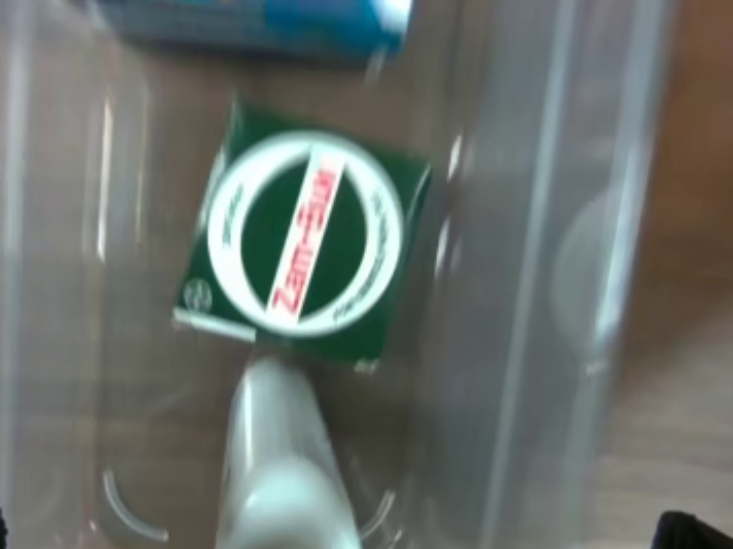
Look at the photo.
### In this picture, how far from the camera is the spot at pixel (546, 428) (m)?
The camera is 0.242m from the spot at pixel (546, 428).

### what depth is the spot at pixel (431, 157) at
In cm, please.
Approximately 23.0cm.

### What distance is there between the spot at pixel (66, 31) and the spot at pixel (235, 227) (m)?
Roughly 0.090m.

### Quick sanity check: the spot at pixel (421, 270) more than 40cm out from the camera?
No

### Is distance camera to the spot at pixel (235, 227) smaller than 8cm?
No

